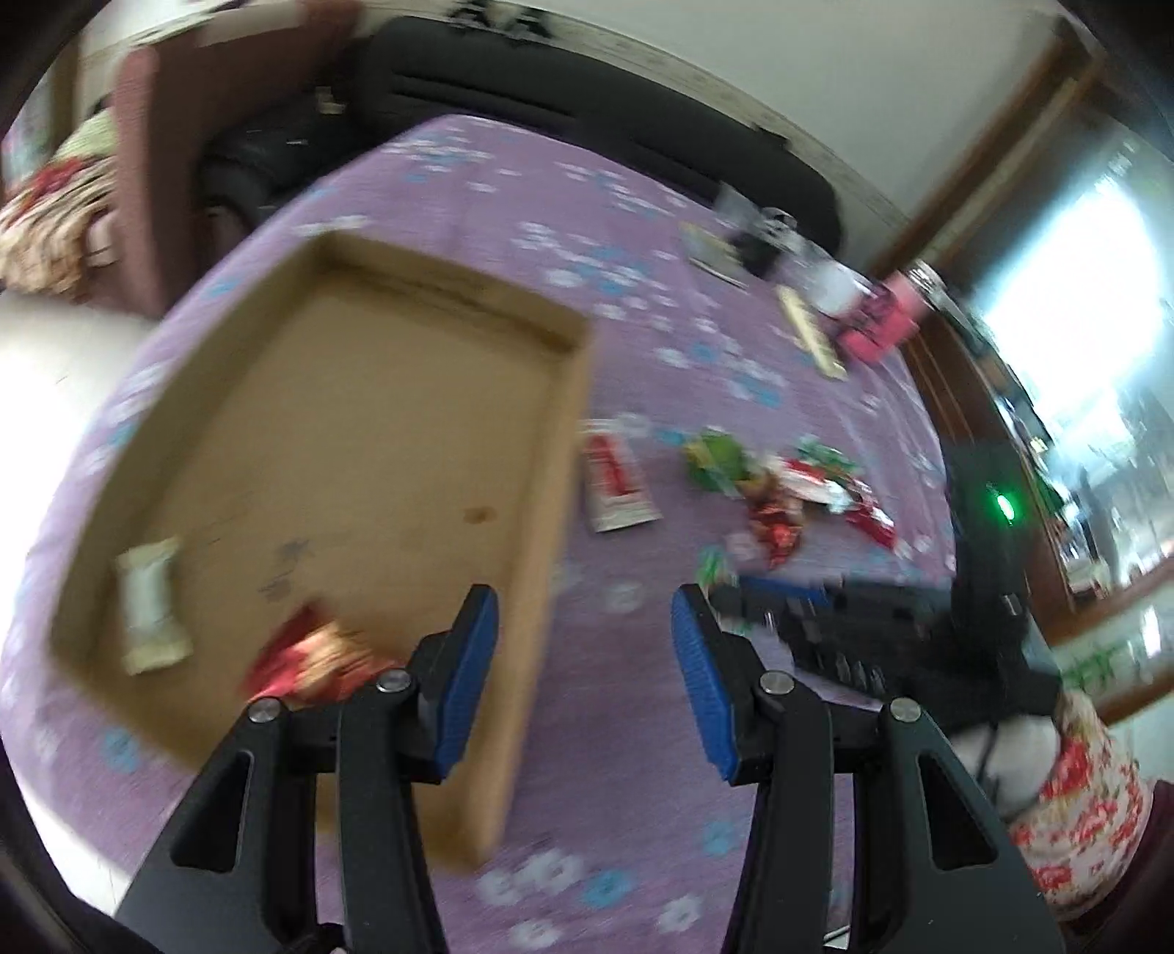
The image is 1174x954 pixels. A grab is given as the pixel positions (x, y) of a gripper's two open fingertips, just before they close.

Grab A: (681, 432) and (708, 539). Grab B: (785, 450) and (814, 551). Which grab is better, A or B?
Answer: B

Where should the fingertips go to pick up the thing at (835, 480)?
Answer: [[780, 453], [809, 542]]

